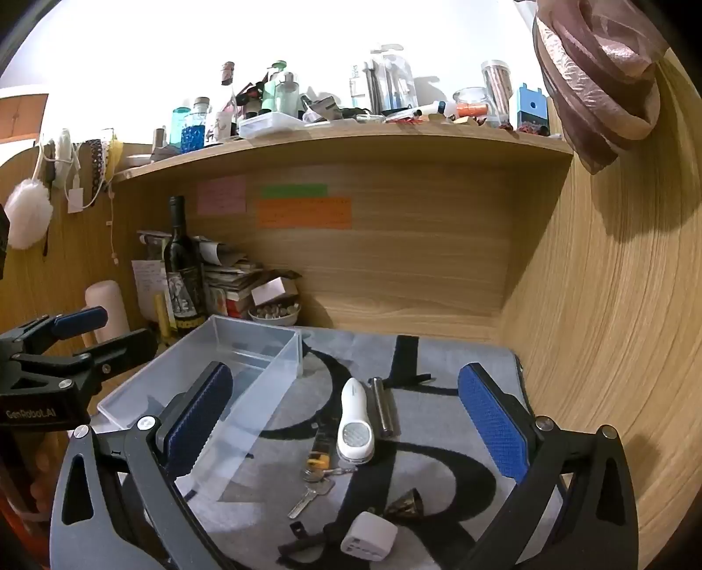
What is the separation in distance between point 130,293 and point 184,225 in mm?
232

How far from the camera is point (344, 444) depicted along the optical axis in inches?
9.64

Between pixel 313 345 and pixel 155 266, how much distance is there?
0.379m

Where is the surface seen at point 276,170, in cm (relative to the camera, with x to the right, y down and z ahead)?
(-14.0, -25.1, 50.9)

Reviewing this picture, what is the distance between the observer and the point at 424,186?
45.5 centimetres

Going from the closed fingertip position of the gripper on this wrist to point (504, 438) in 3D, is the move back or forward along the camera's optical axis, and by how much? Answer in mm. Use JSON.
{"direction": "back", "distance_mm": 67}

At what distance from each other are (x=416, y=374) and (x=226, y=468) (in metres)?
0.304

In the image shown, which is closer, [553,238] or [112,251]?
[553,238]

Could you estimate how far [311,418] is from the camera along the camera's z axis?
31.5 cm

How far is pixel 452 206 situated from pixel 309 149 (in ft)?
0.903

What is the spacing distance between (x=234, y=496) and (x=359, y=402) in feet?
0.611

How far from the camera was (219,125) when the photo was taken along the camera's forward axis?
322 mm

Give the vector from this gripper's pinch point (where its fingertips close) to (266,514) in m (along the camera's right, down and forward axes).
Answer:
(-0.073, 0.171, 0.052)

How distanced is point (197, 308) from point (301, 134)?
1.160 ft

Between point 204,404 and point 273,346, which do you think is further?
point 273,346

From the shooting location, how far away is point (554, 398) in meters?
0.235

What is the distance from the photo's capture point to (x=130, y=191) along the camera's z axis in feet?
1.404

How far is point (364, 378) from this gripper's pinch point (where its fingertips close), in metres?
0.286

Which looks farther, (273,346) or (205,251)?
(205,251)

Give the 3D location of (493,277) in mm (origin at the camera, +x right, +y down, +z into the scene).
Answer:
(293, -29, 473)

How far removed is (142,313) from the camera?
0.507 m

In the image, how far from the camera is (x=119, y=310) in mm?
389

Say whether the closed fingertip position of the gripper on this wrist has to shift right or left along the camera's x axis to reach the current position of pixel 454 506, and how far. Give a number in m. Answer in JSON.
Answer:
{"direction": "right", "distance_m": 0.106}

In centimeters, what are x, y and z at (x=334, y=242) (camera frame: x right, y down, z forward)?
(-1.8, -9.9, 53.1)

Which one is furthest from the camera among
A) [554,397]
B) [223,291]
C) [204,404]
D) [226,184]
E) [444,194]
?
[226,184]

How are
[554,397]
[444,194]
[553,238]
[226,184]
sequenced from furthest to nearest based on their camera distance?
[226,184] → [444,194] → [553,238] → [554,397]

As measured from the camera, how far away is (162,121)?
21.40 inches
